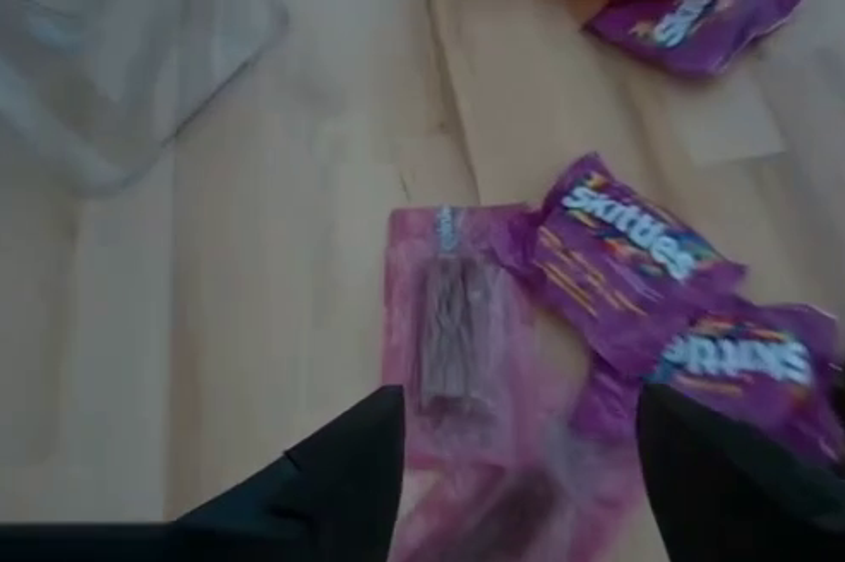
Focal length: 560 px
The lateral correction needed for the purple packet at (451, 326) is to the left.
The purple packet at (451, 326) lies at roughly 0.220 m from the camera.
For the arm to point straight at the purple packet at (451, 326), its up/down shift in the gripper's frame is 0.027 m down.
